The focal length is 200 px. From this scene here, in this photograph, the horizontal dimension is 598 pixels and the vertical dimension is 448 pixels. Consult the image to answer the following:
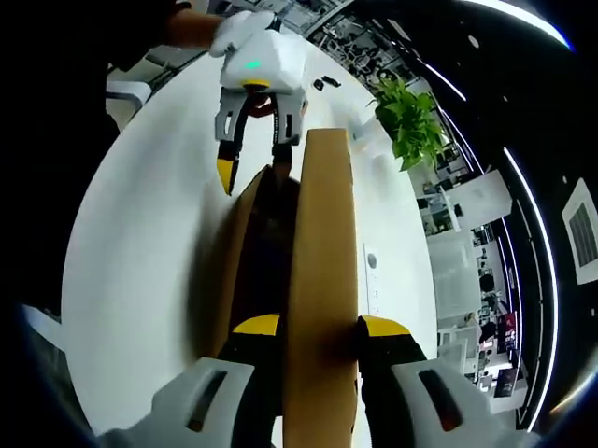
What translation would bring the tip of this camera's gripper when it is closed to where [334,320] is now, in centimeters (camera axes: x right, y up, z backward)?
(0.1, 0.5, 2.9)

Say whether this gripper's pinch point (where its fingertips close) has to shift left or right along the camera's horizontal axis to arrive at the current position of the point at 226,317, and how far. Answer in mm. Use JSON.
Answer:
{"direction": "left", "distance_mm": 97}

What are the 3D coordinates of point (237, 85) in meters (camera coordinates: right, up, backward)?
(-0.061, 0.117, -0.122)

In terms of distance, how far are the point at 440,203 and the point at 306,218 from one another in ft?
14.068

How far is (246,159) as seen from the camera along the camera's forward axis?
335 millimetres

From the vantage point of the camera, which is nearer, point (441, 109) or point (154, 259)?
point (154, 259)

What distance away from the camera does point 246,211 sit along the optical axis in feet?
0.757

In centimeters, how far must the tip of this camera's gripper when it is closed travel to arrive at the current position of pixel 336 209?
6.9

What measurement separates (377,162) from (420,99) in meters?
0.346

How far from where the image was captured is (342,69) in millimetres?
1245

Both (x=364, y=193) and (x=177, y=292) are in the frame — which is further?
(x=364, y=193)

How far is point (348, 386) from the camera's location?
0.079 meters

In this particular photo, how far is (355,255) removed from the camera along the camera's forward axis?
0.118 meters

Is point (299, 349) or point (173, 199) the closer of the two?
point (299, 349)

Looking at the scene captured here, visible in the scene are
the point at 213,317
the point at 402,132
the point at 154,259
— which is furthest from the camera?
the point at 402,132

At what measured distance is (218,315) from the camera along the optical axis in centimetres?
20.6

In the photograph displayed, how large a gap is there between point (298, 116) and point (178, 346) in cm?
30.8

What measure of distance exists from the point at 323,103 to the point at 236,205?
0.601 meters

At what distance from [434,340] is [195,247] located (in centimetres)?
95.5

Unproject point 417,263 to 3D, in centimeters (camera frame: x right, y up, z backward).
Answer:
(43.0, -14.6, -71.4)

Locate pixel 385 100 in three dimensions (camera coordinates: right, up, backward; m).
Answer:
(0.257, 0.446, -0.547)

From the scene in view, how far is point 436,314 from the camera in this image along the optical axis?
79.5 cm

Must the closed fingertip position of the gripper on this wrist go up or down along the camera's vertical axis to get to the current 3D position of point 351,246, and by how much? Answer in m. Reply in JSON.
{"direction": "up", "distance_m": 0.044}

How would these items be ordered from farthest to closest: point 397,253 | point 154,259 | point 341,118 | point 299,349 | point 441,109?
1. point 441,109
2. point 341,118
3. point 397,253
4. point 154,259
5. point 299,349

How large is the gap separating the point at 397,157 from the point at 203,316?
0.691m

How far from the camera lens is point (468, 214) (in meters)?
3.548

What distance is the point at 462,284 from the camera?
77.3cm
